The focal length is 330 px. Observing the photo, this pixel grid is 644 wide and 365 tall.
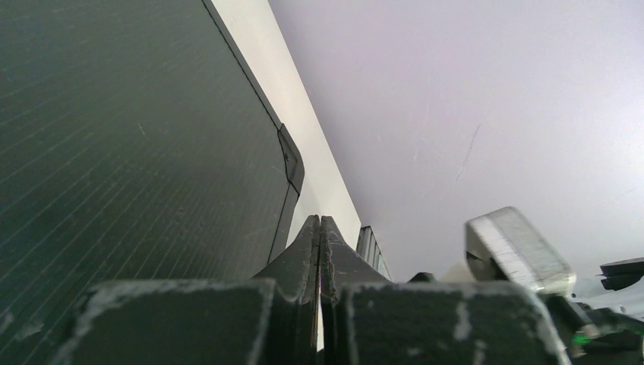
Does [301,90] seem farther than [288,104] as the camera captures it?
Yes

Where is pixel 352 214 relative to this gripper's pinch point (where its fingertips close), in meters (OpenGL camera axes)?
(0.064, -0.047, -0.545)

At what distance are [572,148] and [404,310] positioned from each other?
0.802 meters

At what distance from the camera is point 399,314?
0.105 feet

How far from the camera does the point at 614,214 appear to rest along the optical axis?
27.04 inches

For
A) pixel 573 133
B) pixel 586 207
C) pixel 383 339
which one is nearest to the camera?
pixel 383 339

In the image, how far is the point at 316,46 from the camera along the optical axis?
0.689 meters

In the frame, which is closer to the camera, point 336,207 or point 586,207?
point 336,207

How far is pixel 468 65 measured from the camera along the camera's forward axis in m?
0.643

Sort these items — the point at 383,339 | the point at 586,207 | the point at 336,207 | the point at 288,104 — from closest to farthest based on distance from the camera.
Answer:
the point at 383,339 < the point at 288,104 < the point at 336,207 < the point at 586,207

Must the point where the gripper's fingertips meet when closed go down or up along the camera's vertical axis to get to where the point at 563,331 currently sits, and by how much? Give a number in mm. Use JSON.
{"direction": "down", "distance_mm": 42}

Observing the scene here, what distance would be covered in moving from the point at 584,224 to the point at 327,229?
2.679ft

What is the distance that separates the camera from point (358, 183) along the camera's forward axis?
783 mm

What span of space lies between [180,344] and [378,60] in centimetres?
70.9

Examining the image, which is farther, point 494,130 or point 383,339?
point 494,130

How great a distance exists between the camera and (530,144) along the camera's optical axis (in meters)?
0.670

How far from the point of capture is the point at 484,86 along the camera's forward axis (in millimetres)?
650

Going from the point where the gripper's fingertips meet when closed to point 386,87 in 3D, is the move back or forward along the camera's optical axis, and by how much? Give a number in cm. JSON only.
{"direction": "forward", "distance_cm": 54.2}

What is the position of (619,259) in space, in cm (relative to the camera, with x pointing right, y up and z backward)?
(65.7, -16.9, -71.8)

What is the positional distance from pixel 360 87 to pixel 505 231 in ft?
1.985

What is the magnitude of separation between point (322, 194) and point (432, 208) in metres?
0.344

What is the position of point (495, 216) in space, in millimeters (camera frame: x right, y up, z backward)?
(78, -15, -147)

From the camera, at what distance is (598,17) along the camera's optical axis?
0.569 meters

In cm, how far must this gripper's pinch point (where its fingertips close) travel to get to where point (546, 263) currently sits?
9.3

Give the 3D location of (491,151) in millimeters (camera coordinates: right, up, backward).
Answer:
(359, 68, -693)

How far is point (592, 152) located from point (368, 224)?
1.603 ft

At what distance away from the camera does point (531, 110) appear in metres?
0.647
